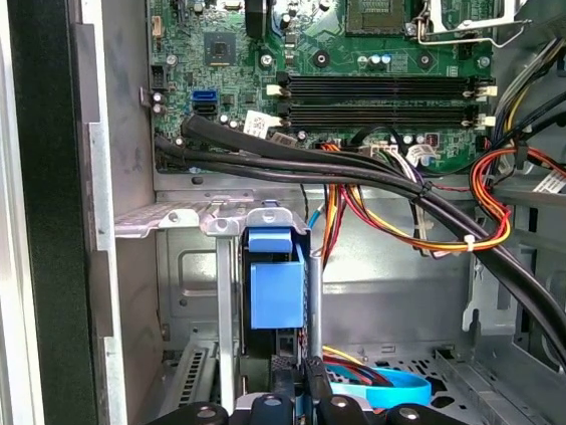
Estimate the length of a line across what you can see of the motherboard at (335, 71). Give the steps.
True size ≈ 24.5 cm
Endpoints: (151, 71), (490, 71)
Apparent size = 490 − 151 = 339 px
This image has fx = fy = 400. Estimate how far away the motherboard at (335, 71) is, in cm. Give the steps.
Distance = focal length × true size ÷ apparent size = 400 × 24.5 ÷ 339 = 28.9 cm
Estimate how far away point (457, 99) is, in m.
0.289
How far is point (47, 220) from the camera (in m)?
0.133
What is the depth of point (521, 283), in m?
0.213
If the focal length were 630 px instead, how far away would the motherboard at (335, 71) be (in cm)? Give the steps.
Distance = focal length × true size ÷ apparent size = 630 × 24.5 ÷ 339 = 45.5 cm
